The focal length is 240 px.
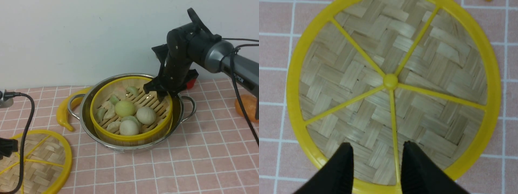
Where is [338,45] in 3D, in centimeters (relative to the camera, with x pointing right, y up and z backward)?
(-5.4, 5.5, -26.1)

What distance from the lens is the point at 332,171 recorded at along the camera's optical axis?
0.280 feet

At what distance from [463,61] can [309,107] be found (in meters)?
0.170

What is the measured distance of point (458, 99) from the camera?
25.3cm

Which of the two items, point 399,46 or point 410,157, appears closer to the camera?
point 410,157

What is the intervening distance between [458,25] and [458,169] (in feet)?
0.489

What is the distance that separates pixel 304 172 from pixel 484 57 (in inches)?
9.01

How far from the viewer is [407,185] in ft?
0.338

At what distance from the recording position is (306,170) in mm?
261

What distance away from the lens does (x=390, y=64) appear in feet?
0.831

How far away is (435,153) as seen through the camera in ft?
0.819

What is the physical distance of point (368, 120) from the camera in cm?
24.8

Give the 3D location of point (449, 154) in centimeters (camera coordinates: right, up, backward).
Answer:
(6.1, -5.9, -25.0)

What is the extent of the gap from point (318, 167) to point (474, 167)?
6.43 inches

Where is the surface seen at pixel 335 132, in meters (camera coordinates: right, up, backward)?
(-0.055, -0.037, -0.250)

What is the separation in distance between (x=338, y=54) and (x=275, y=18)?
3.57 inches

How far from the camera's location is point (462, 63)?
261 millimetres

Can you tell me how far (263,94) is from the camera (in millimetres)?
270

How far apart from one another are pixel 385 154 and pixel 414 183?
0.158m

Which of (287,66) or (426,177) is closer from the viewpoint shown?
(426,177)

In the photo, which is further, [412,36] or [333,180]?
[412,36]
